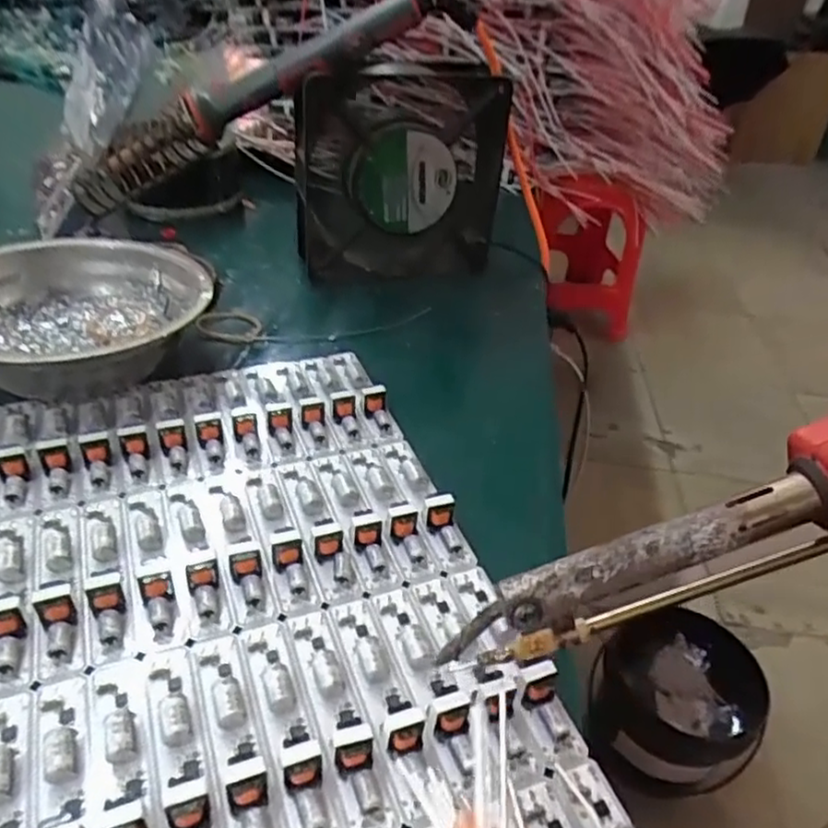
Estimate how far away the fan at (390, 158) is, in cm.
43.4
